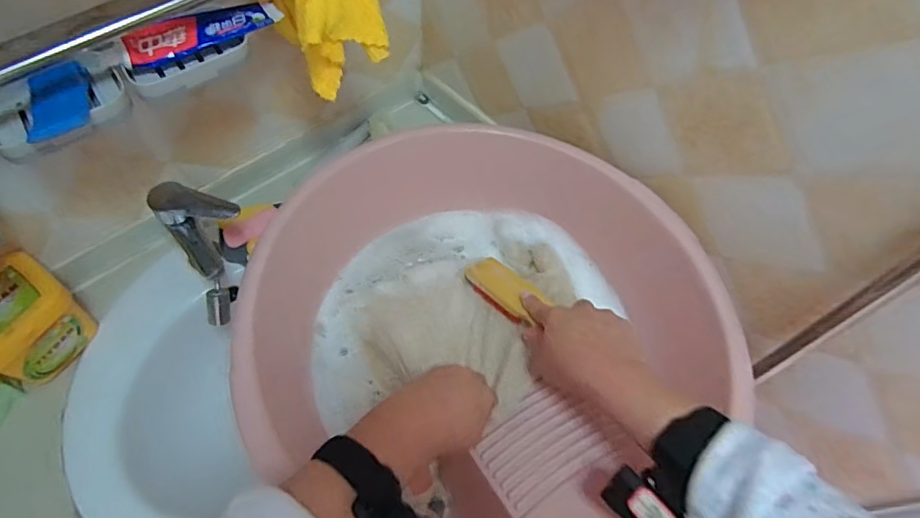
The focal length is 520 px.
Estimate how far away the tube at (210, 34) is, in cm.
54.7
